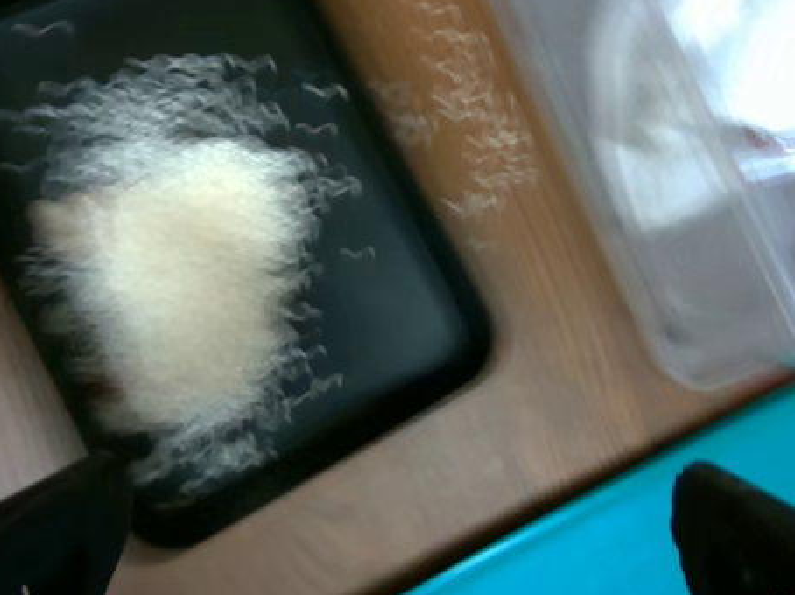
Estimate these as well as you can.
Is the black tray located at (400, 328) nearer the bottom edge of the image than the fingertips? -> no
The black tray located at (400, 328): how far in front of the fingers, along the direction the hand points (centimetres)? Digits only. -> 17.9
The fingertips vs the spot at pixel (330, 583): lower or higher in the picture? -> higher
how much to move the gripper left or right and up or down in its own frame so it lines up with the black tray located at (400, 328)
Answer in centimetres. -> left 0.2 and down 7.4
